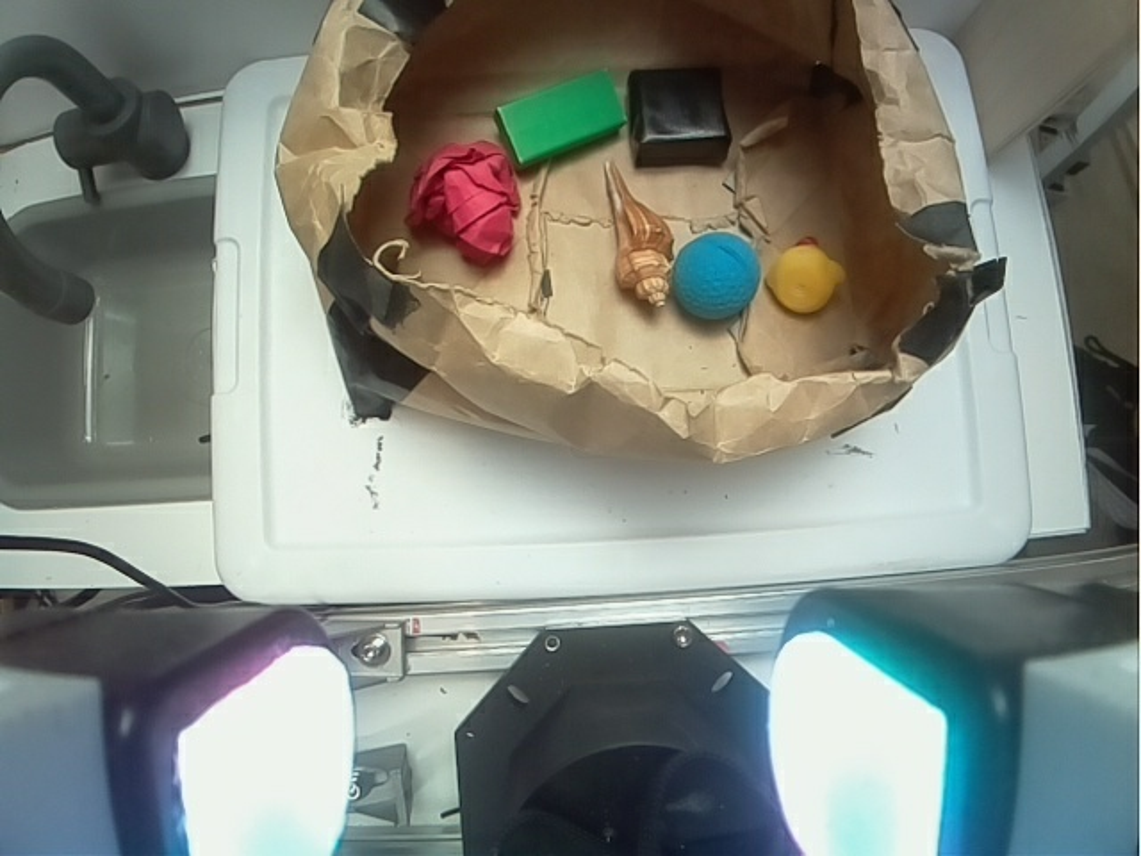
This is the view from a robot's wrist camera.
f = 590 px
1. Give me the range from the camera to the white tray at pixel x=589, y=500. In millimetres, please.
Roughly 285 millimetres from the viewpoint.
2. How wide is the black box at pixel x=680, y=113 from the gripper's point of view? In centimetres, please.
I'd estimate 4.8 centimetres.
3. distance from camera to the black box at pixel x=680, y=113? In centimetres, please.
Maybe 28.3 centimetres.
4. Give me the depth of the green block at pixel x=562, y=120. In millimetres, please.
Looks like 292 millimetres.
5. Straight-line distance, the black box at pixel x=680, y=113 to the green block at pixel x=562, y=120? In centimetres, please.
Best guess: 5.8 centimetres.
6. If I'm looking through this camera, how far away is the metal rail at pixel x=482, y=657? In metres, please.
Its depth is about 0.281 metres.
